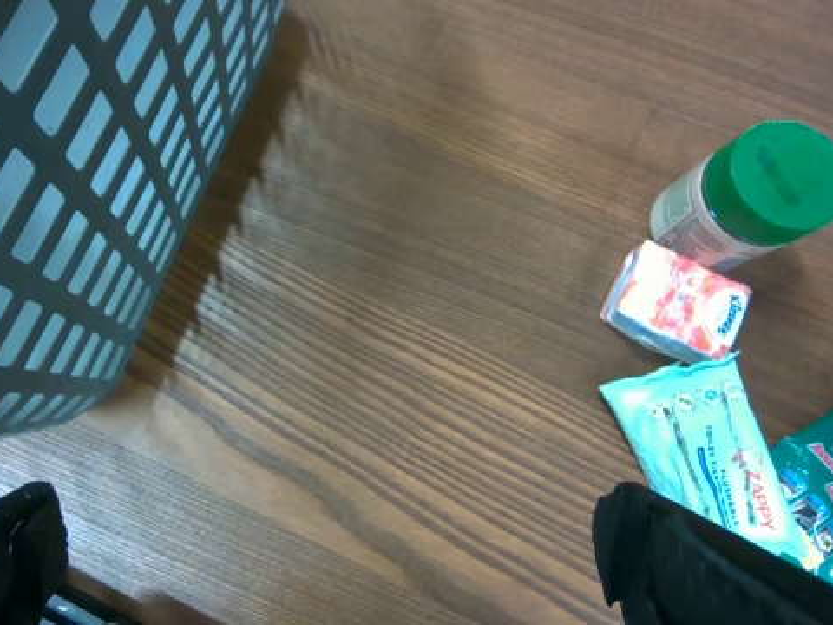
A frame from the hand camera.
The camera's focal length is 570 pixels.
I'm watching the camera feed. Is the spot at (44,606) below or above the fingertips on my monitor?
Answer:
below
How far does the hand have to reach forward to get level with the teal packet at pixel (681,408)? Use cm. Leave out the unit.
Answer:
20.0
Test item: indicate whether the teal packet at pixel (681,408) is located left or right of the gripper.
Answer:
right
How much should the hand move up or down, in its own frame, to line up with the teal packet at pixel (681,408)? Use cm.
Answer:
down: 12.2
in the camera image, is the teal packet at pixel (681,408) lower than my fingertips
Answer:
no
